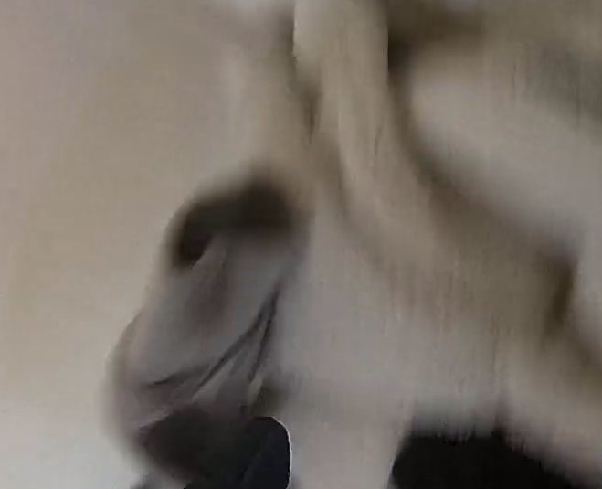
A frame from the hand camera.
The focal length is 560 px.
The picture puts the point at (37,189) at a depth of 27.3 inches.
The camera depth at the point at (99,212) is 29.0 inches.
The distance from the camera to the point at (124,152) is 28.3 inches.
The range from the camera to the point at (180,126) is 28.8 inches.
In camera coordinates, the point at (72,53) has a depth of 25.4 inches.
